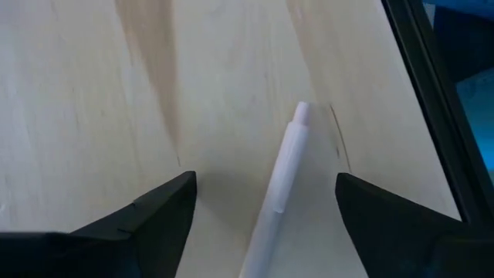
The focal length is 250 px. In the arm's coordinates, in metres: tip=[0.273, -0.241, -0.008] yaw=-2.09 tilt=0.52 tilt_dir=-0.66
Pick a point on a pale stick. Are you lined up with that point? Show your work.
Pale stick: pixel (279, 192)
Spot straight below the gripper: (267, 184)
Error right in the picture ≈ 0.006 m
Error up in the picture ≈ -0.004 m
Picture right, in the arm's axes = (cos(yaw), sin(yaw)) = (cos(-2.09), sin(-2.09)) = (-0.496, -0.868)
Picture up, in the arm's axes = (-sin(yaw), cos(yaw)) = (0.868, -0.496)
Move = error right × picture right + error up × picture up = 0.006 × (-0.496, -0.868) + (-0.004) × (0.868, -0.496) = (-0.006, -0.003) m
Target = tip + move = (0.273, -0.241) + (-0.006, -0.003) = (0.267, -0.244) m
Length of the move = √((-0.006)² + (-0.003)²) = 0.007 m
Lined up (within 0.02 m)? 0.007 < 0.02, so yes
